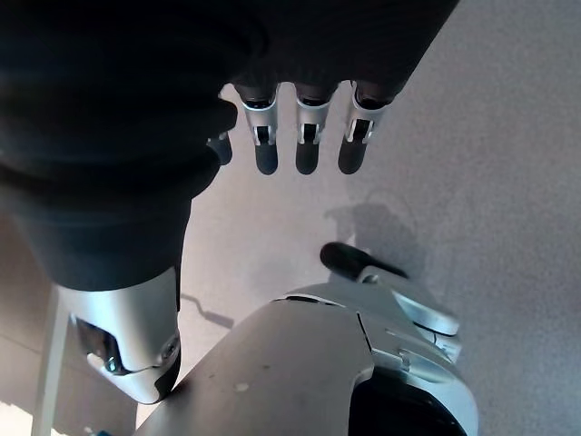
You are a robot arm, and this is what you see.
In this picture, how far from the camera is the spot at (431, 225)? I'd estimate 23.2in.
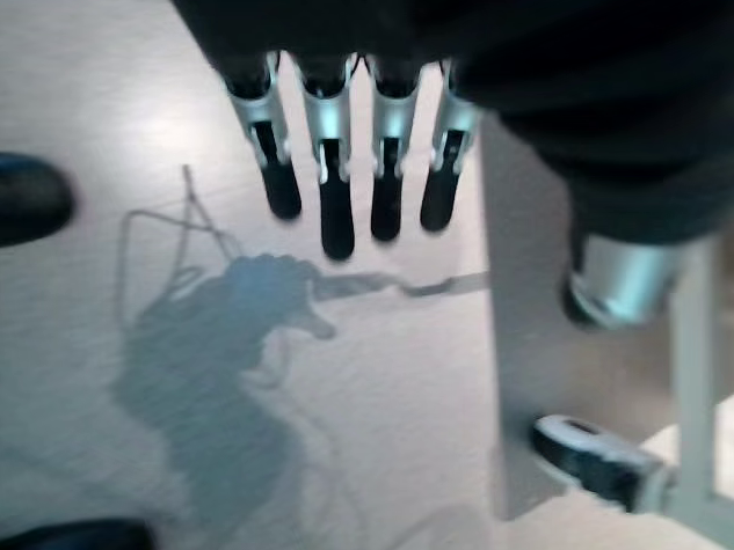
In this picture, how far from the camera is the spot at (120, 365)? I'd estimate 12.4in.
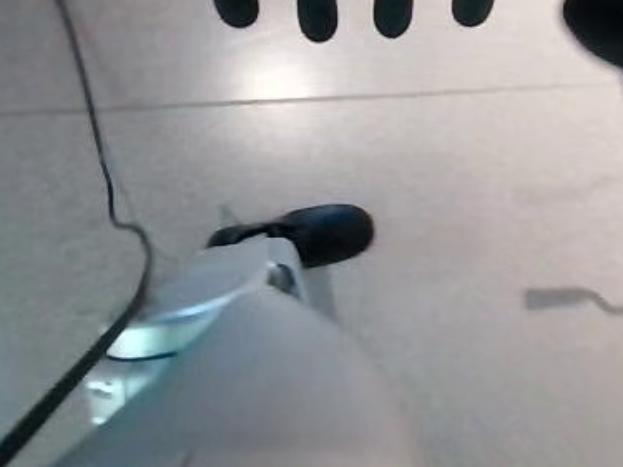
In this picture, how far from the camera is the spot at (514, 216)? I'd estimate 24.3in.
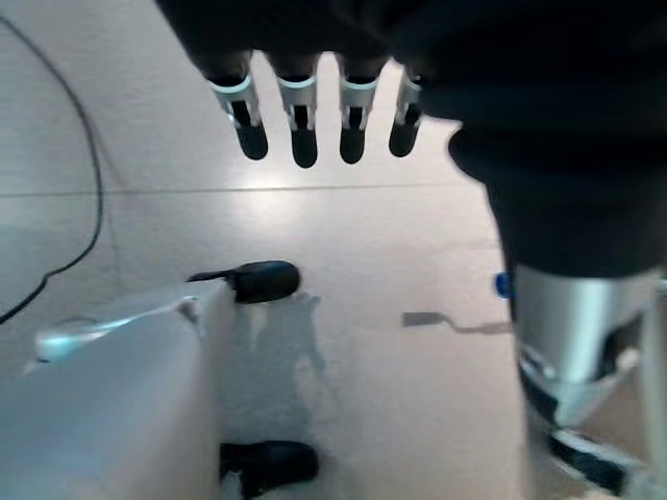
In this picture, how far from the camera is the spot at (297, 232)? I'd estimate 23.2in.
